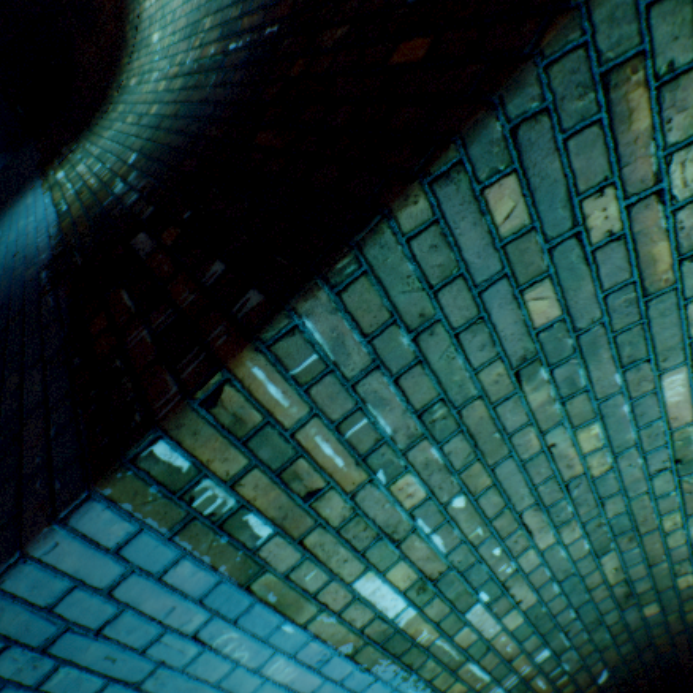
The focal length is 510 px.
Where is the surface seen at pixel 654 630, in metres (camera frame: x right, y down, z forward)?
(1.58, 1.47, 2.89)

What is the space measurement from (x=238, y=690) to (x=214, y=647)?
24 cm

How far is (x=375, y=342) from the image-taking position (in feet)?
3.90

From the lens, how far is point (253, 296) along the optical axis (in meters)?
1.15

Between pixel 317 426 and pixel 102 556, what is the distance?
0.56m

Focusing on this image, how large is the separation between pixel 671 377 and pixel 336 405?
3.45 ft

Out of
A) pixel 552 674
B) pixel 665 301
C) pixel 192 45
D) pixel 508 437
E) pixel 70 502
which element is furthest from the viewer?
pixel 192 45

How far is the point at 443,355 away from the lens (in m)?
1.30

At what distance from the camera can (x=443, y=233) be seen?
3.63 feet

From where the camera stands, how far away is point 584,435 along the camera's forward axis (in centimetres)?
170

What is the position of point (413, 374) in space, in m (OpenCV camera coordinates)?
(0.16, 0.07, 1.29)

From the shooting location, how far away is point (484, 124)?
1.00m

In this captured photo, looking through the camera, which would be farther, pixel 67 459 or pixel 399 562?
pixel 399 562

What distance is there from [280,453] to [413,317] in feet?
1.48

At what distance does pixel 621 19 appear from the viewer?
0.94 meters

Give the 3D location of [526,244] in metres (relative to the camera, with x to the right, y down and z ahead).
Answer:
(0.40, -0.24, 1.19)

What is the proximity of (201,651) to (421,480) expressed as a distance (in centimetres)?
76

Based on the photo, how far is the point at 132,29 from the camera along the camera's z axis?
5139mm

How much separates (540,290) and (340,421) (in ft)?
1.92

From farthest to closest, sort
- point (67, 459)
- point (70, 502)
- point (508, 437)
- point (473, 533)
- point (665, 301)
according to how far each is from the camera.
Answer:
point (473, 533) > point (508, 437) > point (665, 301) > point (67, 459) > point (70, 502)

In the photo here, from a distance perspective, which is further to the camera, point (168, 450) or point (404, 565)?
point (404, 565)

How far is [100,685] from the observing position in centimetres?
125

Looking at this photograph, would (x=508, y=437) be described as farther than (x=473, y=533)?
No
